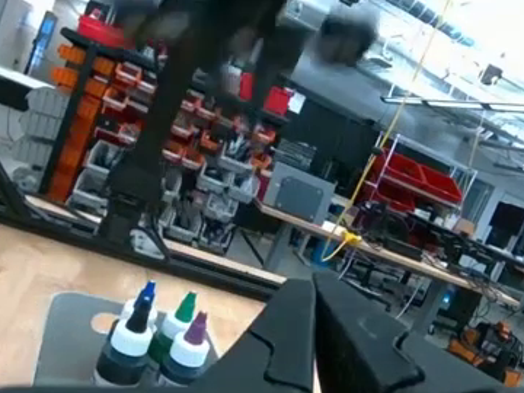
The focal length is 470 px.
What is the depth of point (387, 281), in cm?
426.7
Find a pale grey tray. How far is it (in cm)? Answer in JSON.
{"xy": [70, 345], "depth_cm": 41.6}
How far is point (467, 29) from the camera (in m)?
4.739
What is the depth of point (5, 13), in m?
4.040
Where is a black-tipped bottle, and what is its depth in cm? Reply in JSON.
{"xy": [122, 358], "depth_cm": 33.5}
